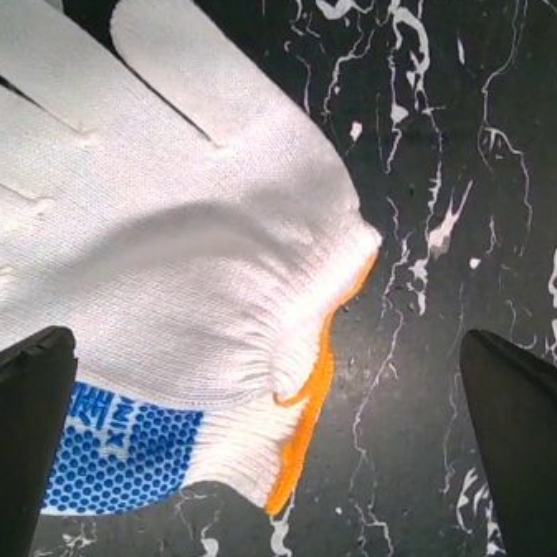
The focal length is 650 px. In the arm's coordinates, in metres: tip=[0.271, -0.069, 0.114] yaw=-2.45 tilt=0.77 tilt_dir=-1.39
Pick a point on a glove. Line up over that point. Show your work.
Glove: pixel (185, 227)
Spot straight below the gripper: (178, 277)
Gap right in the picture ≈ 0.008 m
Gap up in the picture ≈ 0.013 m
Picture right, in the arm's axes = (cos(yaw), sin(yaw)) = (cos(-2.45), sin(-2.45)) = (-0.770, -0.638)
Picture up, in the arm's axes = (-sin(yaw), cos(yaw)) = (0.638, -0.770)
Move = gap right × picture right + gap up × picture up = 0.008 × (-0.770, -0.638) + 0.013 × (0.638, -0.770) = (0.002, -0.015) m
Goal = tip + move = (0.271, -0.069) + (0.002, -0.015) = (0.273, -0.084) m
Distance to move = √(0.002² + (-0.015)²) = 0.015 m
Lined up already (within 0.02 m)? 0.015 < 0.02, so yes
